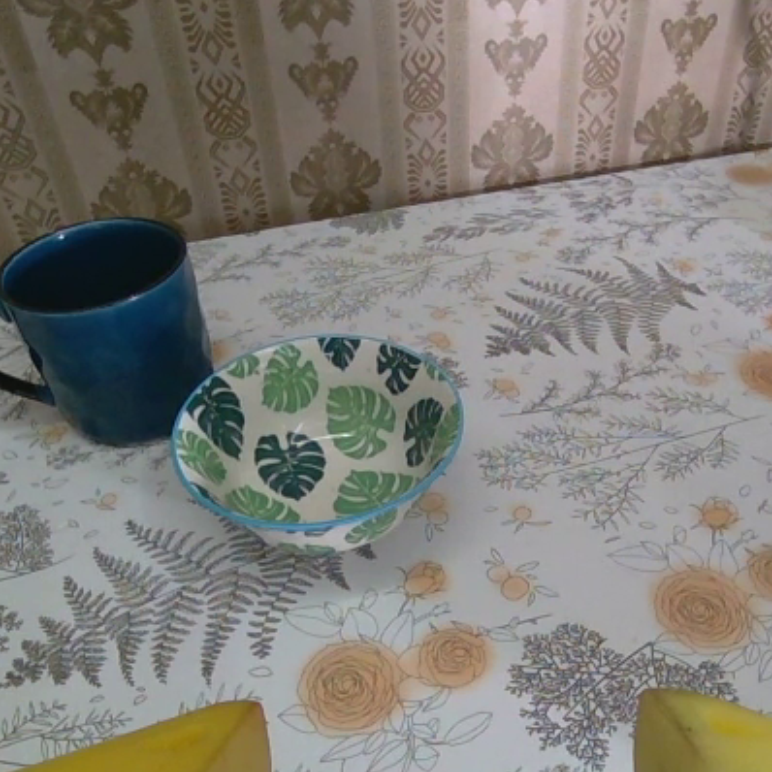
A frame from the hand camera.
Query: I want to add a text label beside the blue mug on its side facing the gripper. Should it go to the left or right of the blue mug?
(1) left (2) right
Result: (2) right
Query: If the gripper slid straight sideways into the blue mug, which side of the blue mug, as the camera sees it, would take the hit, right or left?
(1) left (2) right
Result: (2) right
